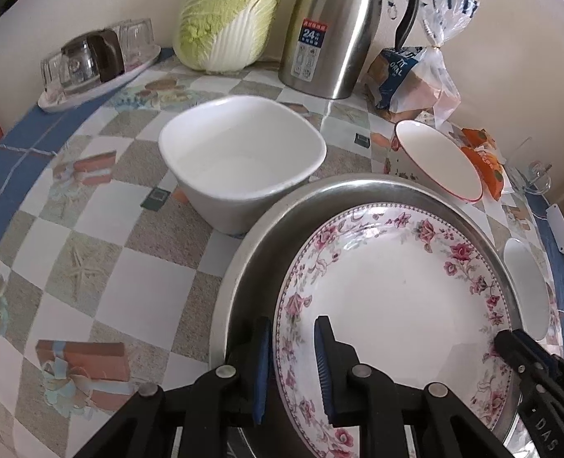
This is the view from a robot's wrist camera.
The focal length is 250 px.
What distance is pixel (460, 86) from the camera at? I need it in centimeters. 36.4
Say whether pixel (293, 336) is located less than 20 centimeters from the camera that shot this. yes
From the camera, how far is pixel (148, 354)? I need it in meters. 0.136
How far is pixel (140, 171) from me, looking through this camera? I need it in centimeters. 21.5
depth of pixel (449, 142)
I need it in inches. 9.4
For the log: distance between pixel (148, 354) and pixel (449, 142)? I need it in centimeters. 35.6
